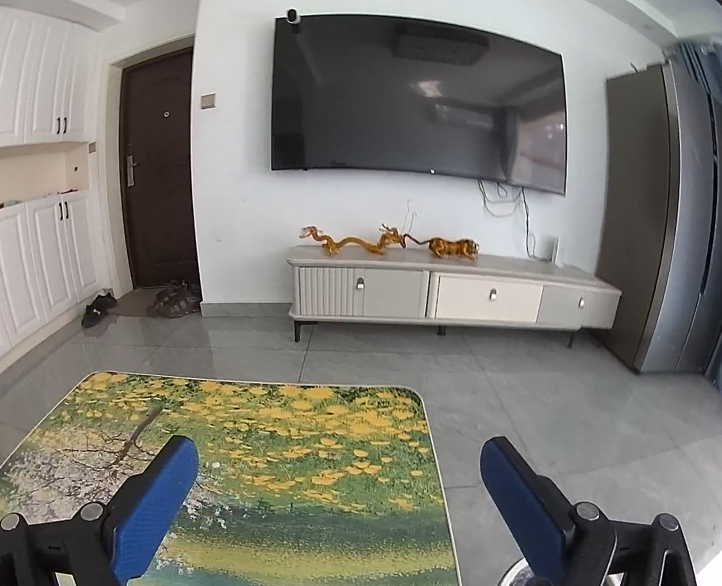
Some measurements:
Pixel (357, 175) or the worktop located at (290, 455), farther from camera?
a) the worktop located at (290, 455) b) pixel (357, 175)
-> b
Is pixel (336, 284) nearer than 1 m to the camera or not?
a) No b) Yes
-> a
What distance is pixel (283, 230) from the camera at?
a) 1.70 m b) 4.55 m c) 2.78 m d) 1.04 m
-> a
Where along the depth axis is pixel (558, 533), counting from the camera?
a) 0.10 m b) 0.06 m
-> b
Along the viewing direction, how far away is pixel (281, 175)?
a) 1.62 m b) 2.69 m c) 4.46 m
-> a
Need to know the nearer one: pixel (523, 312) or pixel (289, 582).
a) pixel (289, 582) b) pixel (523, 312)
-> a
